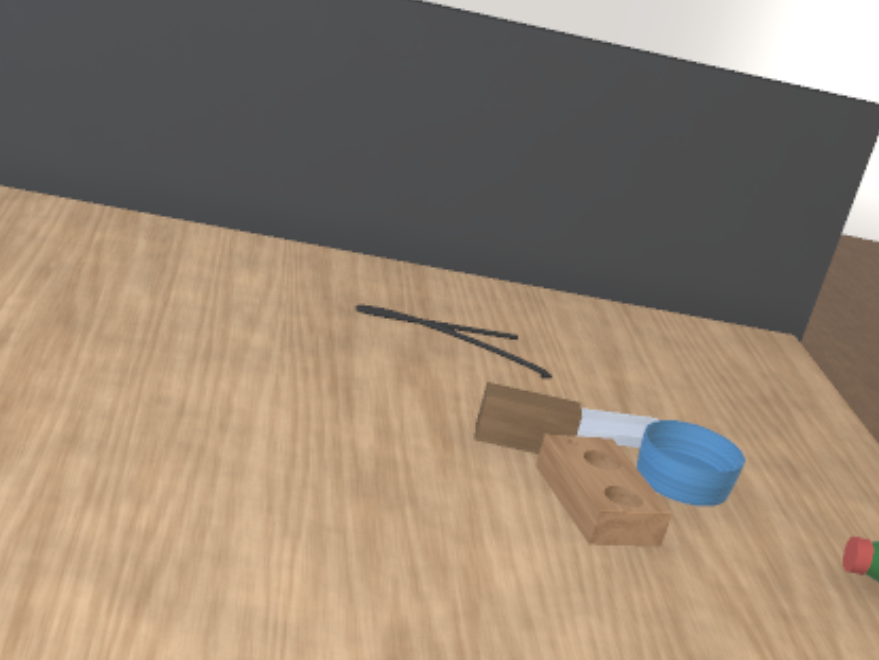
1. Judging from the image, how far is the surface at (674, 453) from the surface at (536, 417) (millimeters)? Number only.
151
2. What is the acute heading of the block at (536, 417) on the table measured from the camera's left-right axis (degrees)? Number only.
2
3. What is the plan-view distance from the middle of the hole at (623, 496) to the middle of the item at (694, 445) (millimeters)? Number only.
140
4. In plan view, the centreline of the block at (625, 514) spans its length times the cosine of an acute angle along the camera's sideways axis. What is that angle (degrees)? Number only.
73
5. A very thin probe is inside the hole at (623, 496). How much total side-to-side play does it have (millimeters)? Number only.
33
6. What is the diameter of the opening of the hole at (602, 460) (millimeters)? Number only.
33
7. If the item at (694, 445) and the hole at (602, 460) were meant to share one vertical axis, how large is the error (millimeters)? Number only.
107
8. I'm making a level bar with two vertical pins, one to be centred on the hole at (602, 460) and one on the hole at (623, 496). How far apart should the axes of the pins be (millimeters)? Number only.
59
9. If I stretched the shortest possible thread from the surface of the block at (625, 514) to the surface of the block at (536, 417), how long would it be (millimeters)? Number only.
12
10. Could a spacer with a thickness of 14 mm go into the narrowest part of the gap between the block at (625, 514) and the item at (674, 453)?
yes
